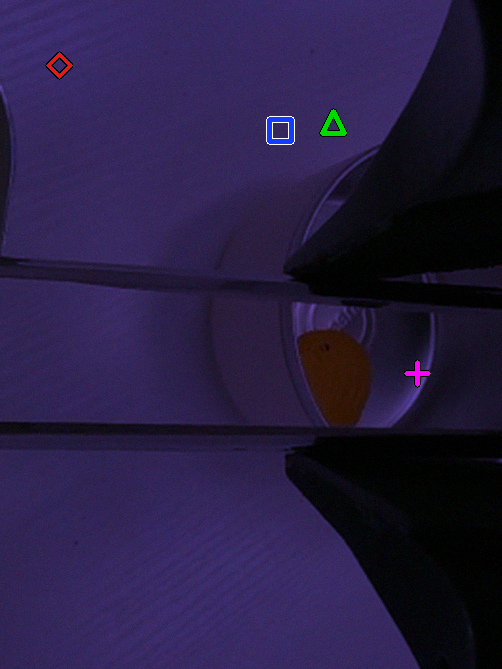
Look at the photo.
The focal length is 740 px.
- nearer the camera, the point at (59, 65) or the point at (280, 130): point at (59, 65)
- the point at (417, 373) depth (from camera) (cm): 32
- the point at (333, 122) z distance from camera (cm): 31
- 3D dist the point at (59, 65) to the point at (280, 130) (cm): 9
